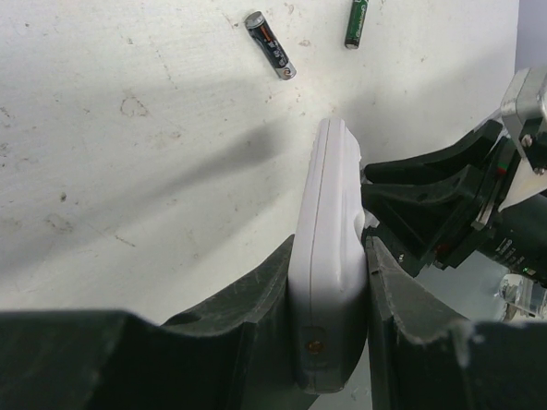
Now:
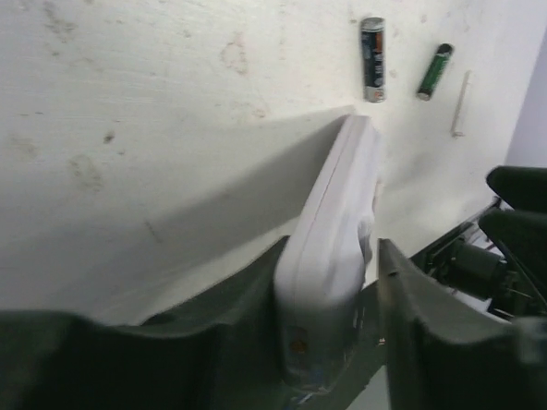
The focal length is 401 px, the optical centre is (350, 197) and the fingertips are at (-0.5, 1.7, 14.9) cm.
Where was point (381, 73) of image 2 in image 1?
[280, 55]
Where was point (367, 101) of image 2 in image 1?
[281, 80]
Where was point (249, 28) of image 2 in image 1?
[135, 81]
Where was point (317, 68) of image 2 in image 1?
[215, 78]
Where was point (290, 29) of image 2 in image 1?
[173, 63]
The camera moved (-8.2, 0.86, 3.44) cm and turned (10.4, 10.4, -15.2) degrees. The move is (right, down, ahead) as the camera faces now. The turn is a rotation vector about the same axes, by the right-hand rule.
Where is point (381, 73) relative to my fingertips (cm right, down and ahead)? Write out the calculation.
Same point in image 1: (280, 55)
Lens distortion: small
With the camera's turn undone = (280, 55) rotated by (-10.4, -10.4, 15.2) degrees = (239, 106)
Disparity in x = 239 - 381 = -142 px
Pixels from centre = 239 - 350 = -111 px
Depth = (focal length * move right - pixels from centre * move ahead) / disparity = (401 * (-8.2) - (-111) * 3.44) / (-142) = (-3288.2 - (-381.84)) / (-142) = -2906.36 / (-142) = 20.5 cm
Right of the camera = (x - centre x) * depth / focal length = (381 - 350) * 20.5 / 401 = 1.6 cm
Down from the camera = (y - centre y) * depth / focal length = (73 - 197) * 20.5 / 401 = -6.3 cm
Offset = (right, down, depth) - fingertips = (1.6, -6.3, 20.5) - (-0.5, 1.7, 14.9) = (2.1, -8.0, 5.6) cm
Between the fingers? no
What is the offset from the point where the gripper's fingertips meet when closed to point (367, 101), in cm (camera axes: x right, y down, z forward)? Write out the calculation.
Same point in image 1: (281, 80)
Lens distortion: small
With the camera's turn undone = (281, 80) rotated by (-10.4, -10.4, 15.2) degrees = (232, 129)
Disparity in x = 232 - 367 = -135 px
Pixels from centre = 232 - 350 = -118 px
Depth = (focal length * move right - pixels from centre * move ahead) / disparity = (401 * (-8.2) - (-118) * 3.44) / (-135) = (-3288.2 - (-405.92)) / (-135) = -2882.28 / (-135) = 21.4 cm
Right of the camera = (x - centre x) * depth / focal length = (367 - 350) * 21.4 / 401 = 0.9 cm
Down from the camera = (y - centre y) * depth / focal length = (101 - 197) * 21.4 / 401 = -5.1 cm
Offset = (right, down, depth) - fingertips = (0.9, -5.1, 21.4) - (-0.5, 1.7, 14.9) = (1.4, -6.8, 6.5) cm
Between the fingers? no
